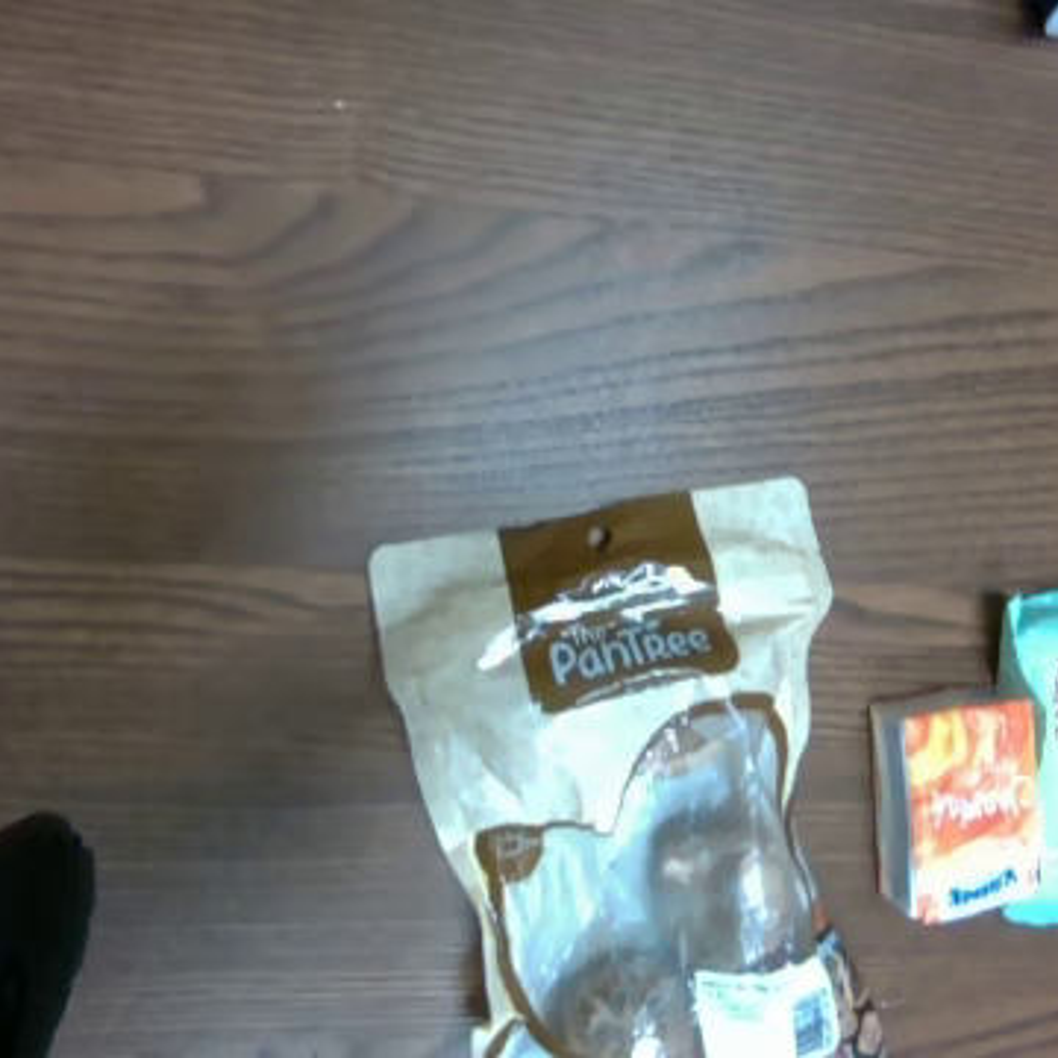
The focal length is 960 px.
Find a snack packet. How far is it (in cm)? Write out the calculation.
Pixel: (592, 633)
Endpoints: (434, 818), (795, 771)
Apparent size = √((795 − 434)² + (818 − 771)²) = 364 px
Physical size ≈ 12.6 cm
Depth = focal length × physical size ÷ apparent size = 960 × 12.6 ÷ 364 = 33.2 cm
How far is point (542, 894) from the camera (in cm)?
32.0
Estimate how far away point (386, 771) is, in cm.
31.9
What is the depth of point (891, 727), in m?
0.34
